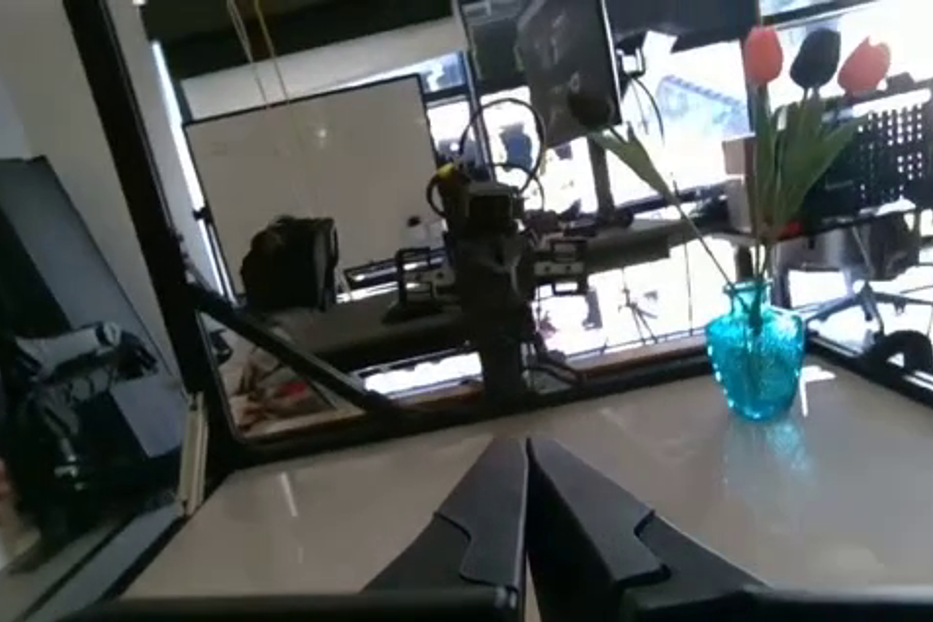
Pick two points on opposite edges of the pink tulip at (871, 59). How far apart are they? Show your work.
Physical size ≈ 5.0 cm
Edge pixels: (848, 90), (885, 43)
Size in pixels = √((885 − 848)² + (90 − 43)²) = 60 px
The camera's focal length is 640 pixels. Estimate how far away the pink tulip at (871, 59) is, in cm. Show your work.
Distance = focal length × physical size ÷ size in pixels = 640 × 5.0 ÷ 60 = 53.3 cm
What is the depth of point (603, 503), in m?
0.08
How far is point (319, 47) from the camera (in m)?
3.38
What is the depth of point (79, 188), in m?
3.23
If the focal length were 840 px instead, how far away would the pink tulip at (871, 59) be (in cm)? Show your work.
Distance = focal length × physical size ÷ size in pixels = 840 × 5.0 ÷ 60 = 70.0 cm
